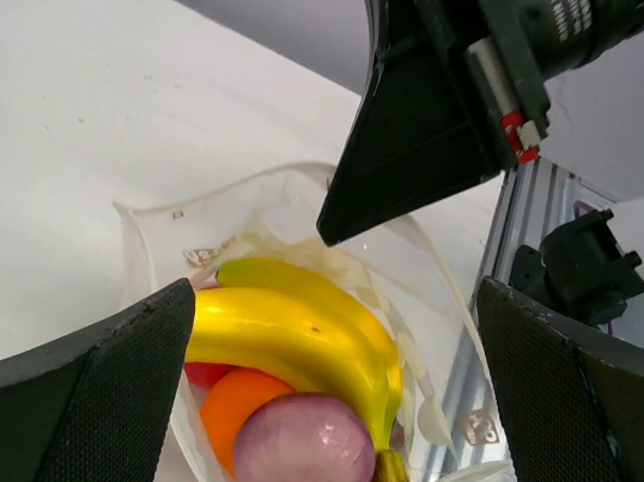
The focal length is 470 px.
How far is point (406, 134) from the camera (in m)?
0.192
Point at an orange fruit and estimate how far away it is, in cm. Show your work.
Position in the image: (242, 391)
Edges: (213, 446), (264, 374)
Apparent span = √((264 − 213)² + (446 − 374)²) = 88 px
True span ≈ 5.4 cm
Distance from the camera = focal length × true span ÷ apparent span = 470 × 5.4 ÷ 88 = 28.8 cm
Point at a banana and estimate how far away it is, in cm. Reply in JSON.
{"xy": [260, 329], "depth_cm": 26.6}
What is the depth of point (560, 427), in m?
0.094
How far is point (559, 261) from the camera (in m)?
0.424
